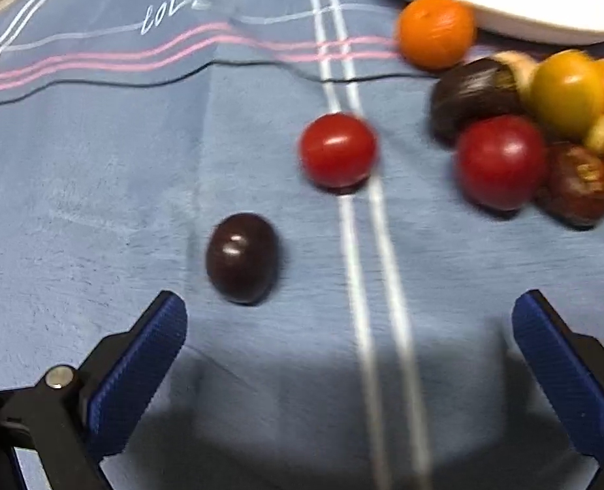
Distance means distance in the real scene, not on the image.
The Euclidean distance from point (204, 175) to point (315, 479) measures 13.2 centimetres.
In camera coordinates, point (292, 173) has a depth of 17.4 centimetres.
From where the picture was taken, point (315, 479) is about 11.5 centimetres away.
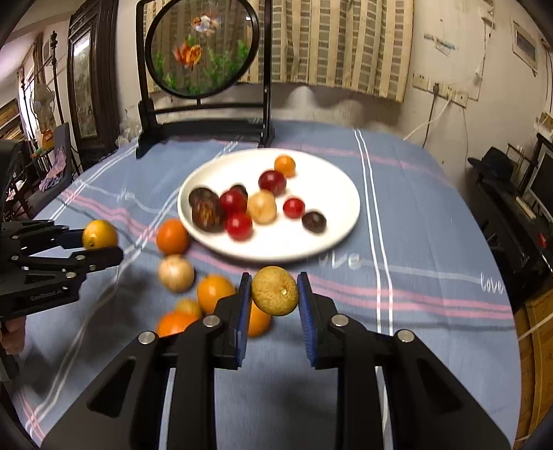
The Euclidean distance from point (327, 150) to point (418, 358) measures 45.0 centimetres.
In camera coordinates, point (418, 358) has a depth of 5.0 centimetres.
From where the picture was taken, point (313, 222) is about 26.2 centimetres away.
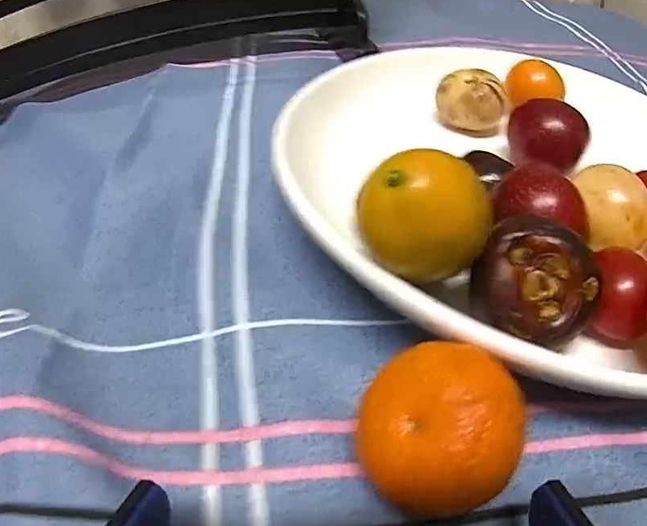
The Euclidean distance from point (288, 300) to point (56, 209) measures 14.4 centimetres.
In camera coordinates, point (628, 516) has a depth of 11.1 centimetres.
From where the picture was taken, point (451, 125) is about 26.1 centimetres away.
